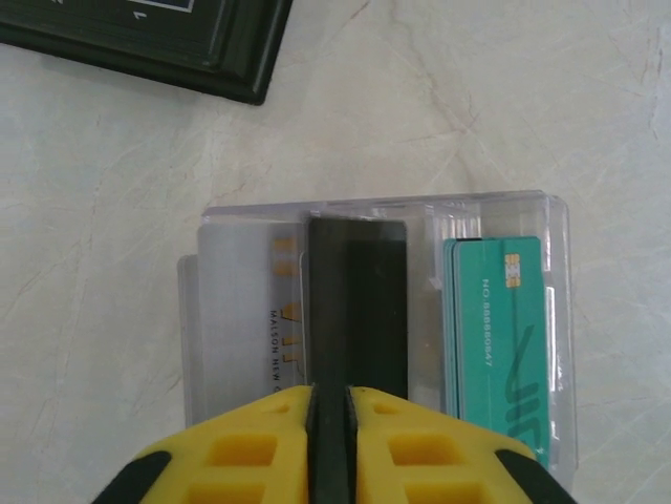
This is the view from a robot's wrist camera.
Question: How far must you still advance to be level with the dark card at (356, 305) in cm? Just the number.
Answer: 3.3

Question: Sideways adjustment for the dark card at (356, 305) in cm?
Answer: 0.7 right

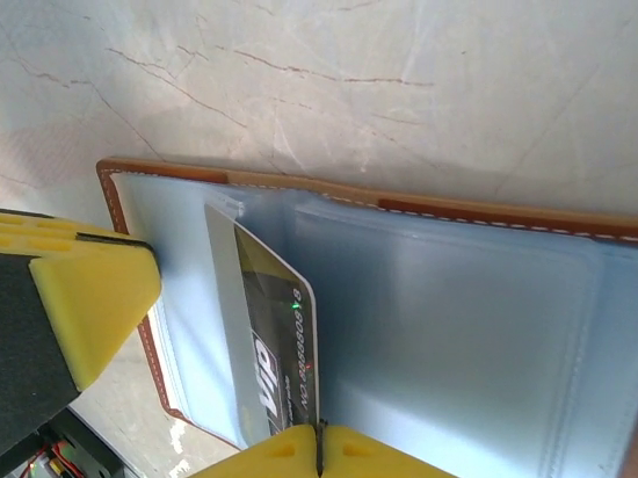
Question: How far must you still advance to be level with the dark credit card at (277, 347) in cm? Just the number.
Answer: 2.1

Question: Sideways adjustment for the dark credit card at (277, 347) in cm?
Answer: 1.0 left

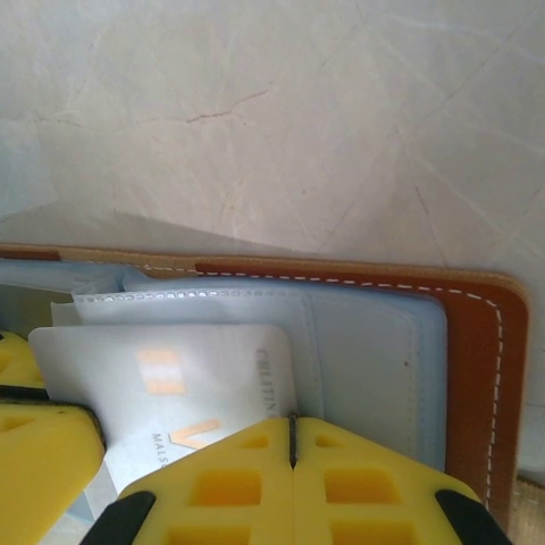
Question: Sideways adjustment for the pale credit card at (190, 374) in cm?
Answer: 2.1 left

